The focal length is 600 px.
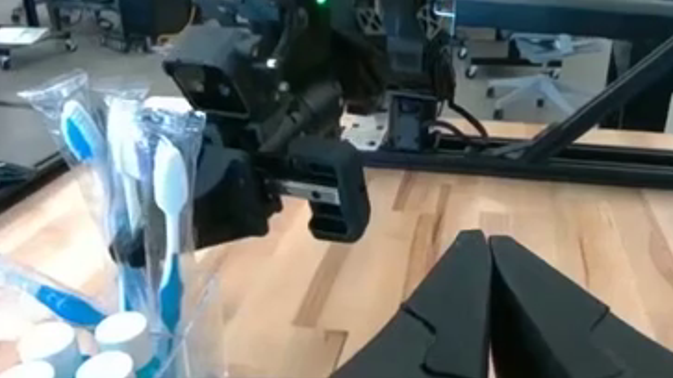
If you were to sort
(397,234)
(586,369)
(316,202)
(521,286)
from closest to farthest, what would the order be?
1. (586,369)
2. (521,286)
3. (316,202)
4. (397,234)

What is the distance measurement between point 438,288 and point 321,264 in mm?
441

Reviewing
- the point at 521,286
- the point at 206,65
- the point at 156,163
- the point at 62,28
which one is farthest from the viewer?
the point at 62,28

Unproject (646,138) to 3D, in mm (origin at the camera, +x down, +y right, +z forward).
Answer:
(-67, 411, 743)

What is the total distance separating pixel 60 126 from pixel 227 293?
0.22 meters

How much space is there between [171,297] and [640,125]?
2.881 feet

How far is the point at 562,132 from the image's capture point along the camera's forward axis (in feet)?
2.05

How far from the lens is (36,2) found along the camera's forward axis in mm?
4493

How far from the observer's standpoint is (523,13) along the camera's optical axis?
925 mm

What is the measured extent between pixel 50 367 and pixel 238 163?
0.13 meters

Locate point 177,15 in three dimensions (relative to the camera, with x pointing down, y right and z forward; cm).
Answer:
(-128.8, -115.8, 460.1)

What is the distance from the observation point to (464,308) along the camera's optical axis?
0.248 ft

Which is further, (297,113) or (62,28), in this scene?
(62,28)

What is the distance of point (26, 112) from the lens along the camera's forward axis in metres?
3.31

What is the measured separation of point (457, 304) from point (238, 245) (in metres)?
0.49

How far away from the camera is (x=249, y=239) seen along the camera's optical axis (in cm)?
55.8

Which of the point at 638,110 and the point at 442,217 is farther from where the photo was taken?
the point at 638,110

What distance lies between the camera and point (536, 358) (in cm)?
7.1

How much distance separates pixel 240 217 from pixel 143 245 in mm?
69

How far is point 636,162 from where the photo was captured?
2.136ft

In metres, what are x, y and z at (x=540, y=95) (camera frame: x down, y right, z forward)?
(-0.525, 1.146, 3.227)

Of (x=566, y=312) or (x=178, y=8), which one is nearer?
(x=566, y=312)

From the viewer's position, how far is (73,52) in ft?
14.03
